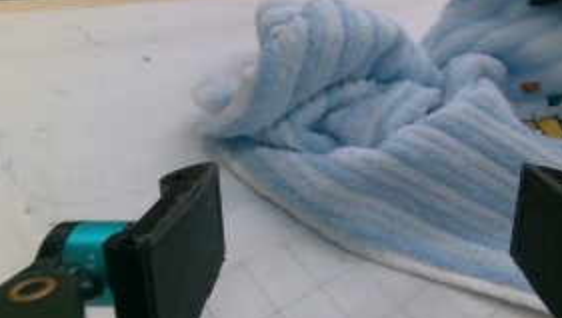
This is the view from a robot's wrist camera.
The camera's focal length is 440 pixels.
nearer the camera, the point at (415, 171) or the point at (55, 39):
point at (415, 171)
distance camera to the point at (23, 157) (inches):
8.1
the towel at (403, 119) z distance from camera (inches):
8.0
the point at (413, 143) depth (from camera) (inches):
7.3
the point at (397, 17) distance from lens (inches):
16.4
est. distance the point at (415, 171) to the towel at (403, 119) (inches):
1.2
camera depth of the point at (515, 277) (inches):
6.8
